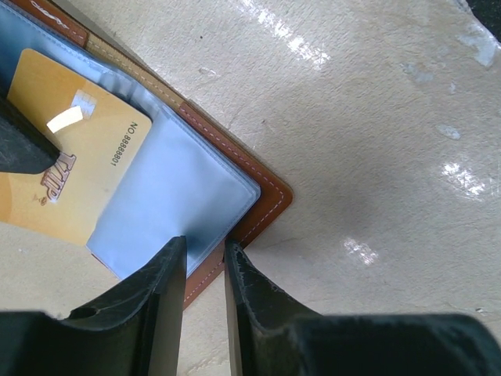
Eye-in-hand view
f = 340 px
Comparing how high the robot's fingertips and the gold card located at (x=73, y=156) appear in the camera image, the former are lower.
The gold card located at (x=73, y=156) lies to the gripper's left.
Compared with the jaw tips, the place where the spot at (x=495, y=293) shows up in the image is lower.
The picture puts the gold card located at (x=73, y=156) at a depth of 147 mm.
